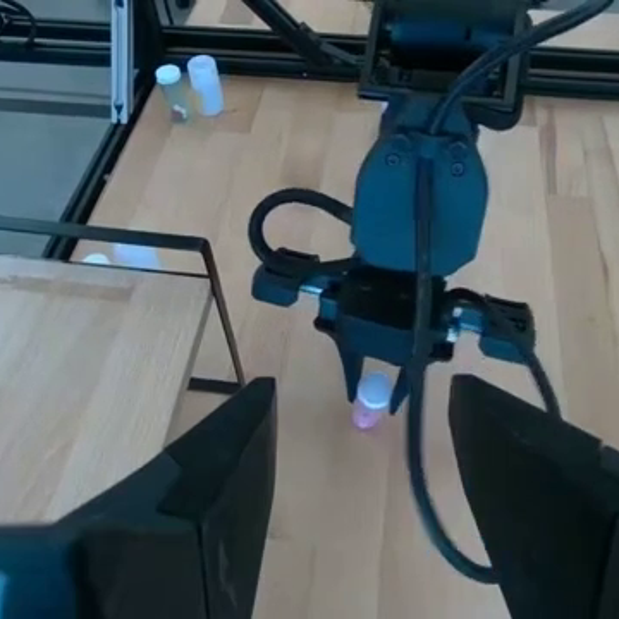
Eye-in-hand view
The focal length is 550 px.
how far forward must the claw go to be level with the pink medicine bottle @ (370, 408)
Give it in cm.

Roughly 25.7 cm.

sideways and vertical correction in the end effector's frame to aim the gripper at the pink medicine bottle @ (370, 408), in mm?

29 mm to the right, 157 mm down.

